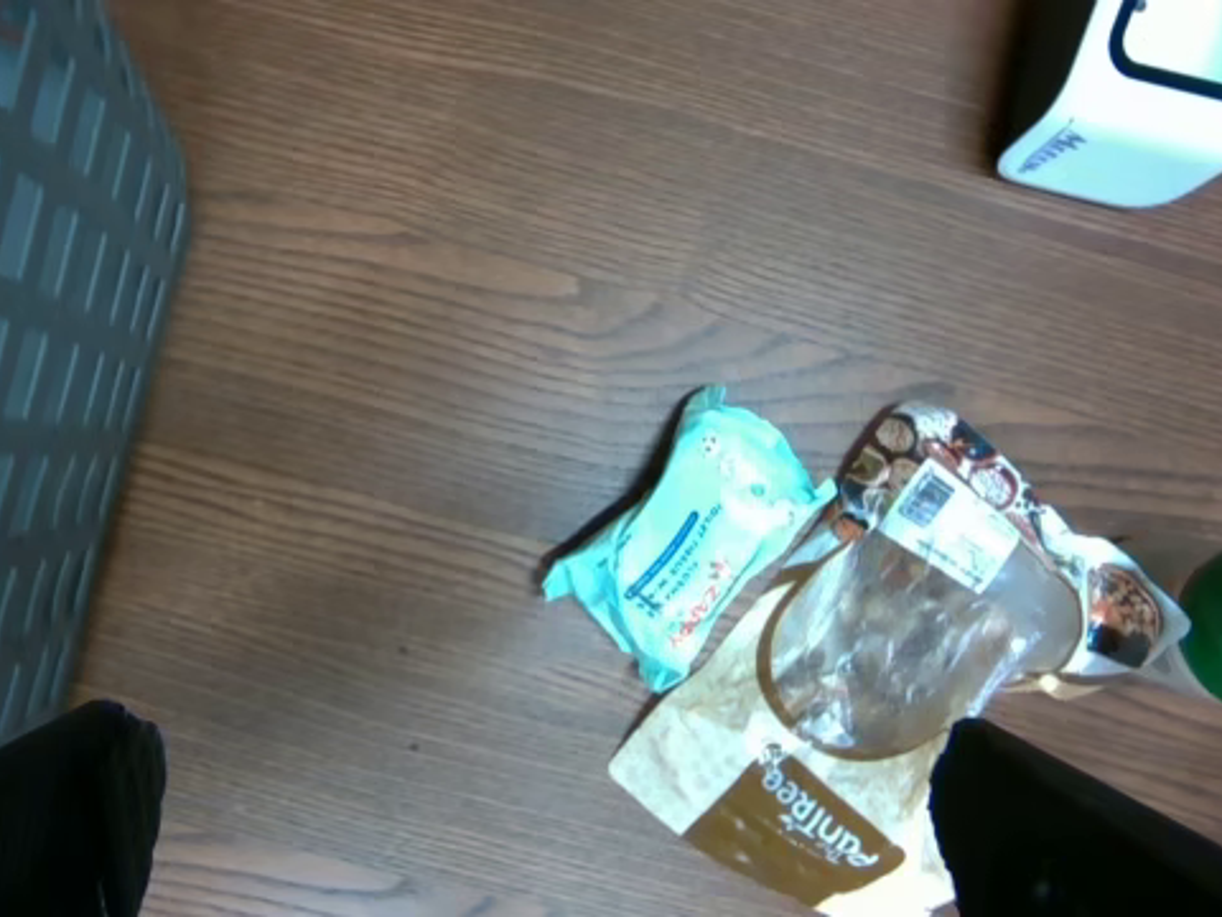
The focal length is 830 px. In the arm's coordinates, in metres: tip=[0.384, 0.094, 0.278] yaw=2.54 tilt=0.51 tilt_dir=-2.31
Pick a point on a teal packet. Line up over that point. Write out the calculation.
Teal packet: pixel (658, 571)
Going straight down, the gripper lands at: (489, 564)
Error right in the image ≈ 0.071 m
Error up in the image ≈ 0.000 m
Image right, in the arm's axes = (cos(yaw), sin(yaw)) = (cos(2.54), sin(2.54)) = (-0.824, 0.566)
Image up, in the arm's axes = (-sin(yaw), cos(yaw)) = (-0.566, -0.824)
Move = error right × image right + error up × image up = 0.071 × (-0.824, 0.566) + 0.000 × (-0.566, -0.824) = (-0.059, 0.040) m
Goal = tip + move = (0.384, 0.094) + (-0.059, 0.040) = (0.325, 0.134) m
Length of the move = √((-0.059)² + 0.040²) = 0.071 m
Lined up before the move (within 0.02 m)? 0.071 ≥ 0.02, so no
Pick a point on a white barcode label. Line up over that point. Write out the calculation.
White barcode label: pixel (948, 526)
Going straight down, the gripper lands at: (489, 564)
Error right in the image ≈ 0.197 m
Error up in the image ≈ 0.021 m
Image right, in the arm's axes = (cos(yaw), sin(yaw)) = (cos(2.54), sin(2.54)) = (-0.824, 0.566)
Image up, in the arm's axes = (-sin(yaw), cos(yaw)) = (-0.566, -0.824)
Move = error right × image right + error up × image up = 0.197 × (-0.824, 0.566) + 0.021 × (-0.566, -0.824) = (-0.174, 0.094) m
Goal = tip + move = (0.384, 0.094) + (-0.174, 0.094) = (0.210, 0.188) m
Length of the move = √((-0.174)² + 0.094²) = 0.198 m
Lined up before the move (within 0.02 m)? 0.198 ≥ 0.02, so no
